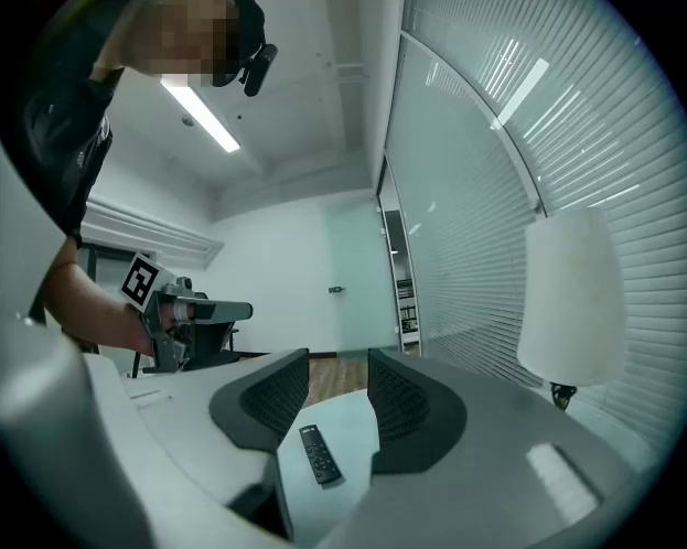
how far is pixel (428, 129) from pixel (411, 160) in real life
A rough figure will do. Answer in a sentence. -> A string stretched from pixel (411, 160) to pixel (428, 129) would measure 0.3 meters.
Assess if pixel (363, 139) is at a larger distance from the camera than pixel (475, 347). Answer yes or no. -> Yes
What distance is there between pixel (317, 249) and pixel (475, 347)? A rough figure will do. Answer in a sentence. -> Measured in 3D, the distance from pixel (317, 249) to pixel (475, 347) is 2.2 meters.
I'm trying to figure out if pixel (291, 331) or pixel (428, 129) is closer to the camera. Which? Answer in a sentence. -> In this photo, of pixel (291, 331) and pixel (428, 129), the one closer to the camera is pixel (428, 129).
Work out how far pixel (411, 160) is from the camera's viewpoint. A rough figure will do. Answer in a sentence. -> Pixel (411, 160) sits 0.9 meters from the camera.
